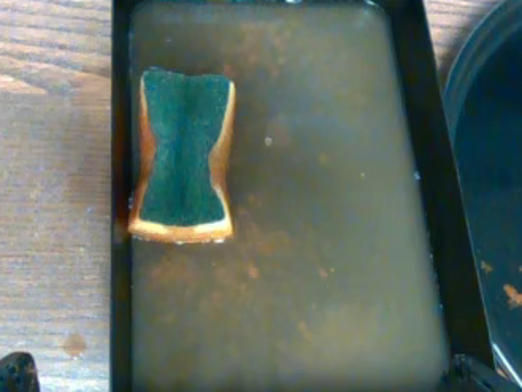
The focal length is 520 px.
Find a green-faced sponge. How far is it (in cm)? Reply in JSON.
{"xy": [189, 102], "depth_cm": 28.0}
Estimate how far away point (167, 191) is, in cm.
26.4
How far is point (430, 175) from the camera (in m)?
0.302
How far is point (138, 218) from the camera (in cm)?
26.1
